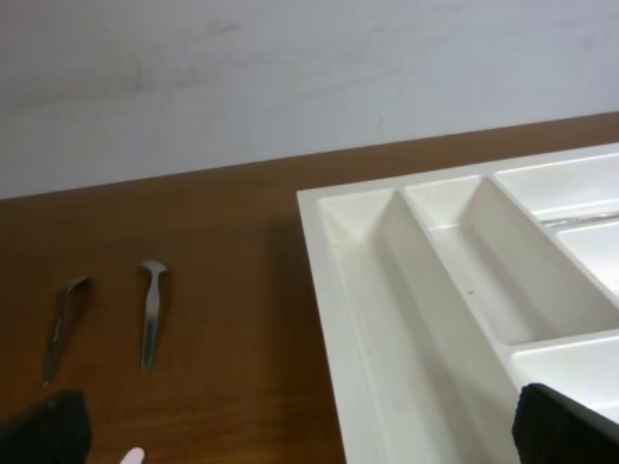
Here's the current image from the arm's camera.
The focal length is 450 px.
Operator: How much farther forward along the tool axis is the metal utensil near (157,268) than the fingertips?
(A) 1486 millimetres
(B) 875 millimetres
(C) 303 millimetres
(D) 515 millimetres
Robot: (C) 303 millimetres
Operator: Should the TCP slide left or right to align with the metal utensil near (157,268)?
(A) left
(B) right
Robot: (A) left
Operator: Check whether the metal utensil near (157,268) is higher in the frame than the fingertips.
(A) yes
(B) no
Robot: (A) yes
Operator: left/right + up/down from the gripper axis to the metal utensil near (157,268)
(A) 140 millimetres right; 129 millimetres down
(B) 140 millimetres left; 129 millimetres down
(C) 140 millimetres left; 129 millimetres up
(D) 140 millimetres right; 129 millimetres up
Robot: (B) 140 millimetres left; 129 millimetres down
